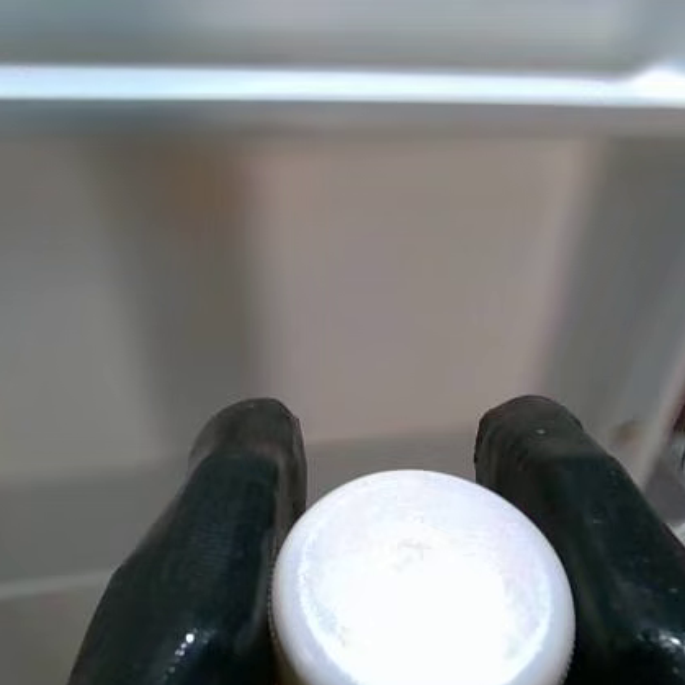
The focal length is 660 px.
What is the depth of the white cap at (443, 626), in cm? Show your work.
Actual size ≈ 2.7 cm
Endpoints: (273, 626), (574, 626)
Size in the image = 574 − 273 = 301 px
Distance from the camera = focal length × actual size ÷ size in the image = 660 × 2.7 ÷ 301 = 5.9 cm
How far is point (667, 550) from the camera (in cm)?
6.2
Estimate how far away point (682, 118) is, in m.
0.24
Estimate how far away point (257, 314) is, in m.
0.28
